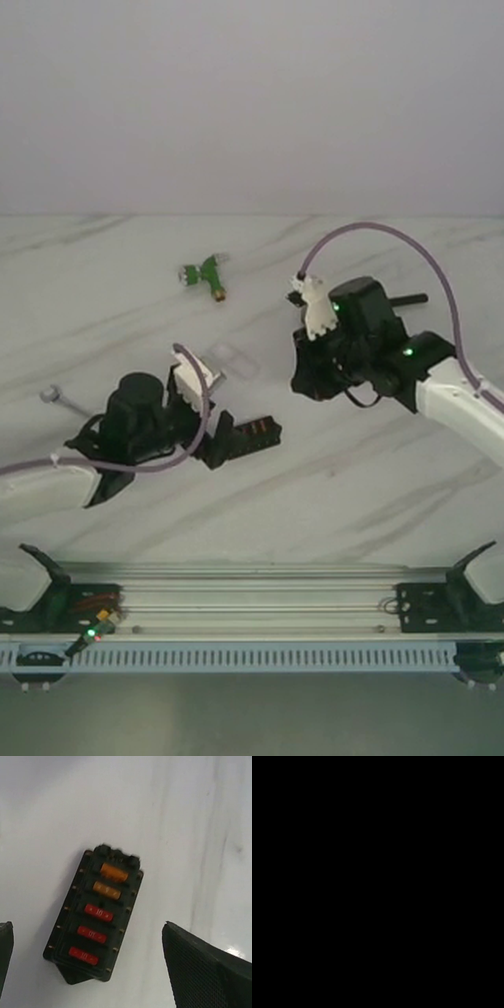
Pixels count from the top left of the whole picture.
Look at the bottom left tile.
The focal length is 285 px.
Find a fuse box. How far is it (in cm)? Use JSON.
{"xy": [96, 913], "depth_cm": 19.0}
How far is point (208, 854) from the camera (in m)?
0.251
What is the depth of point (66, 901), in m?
0.203
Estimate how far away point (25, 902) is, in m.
0.218
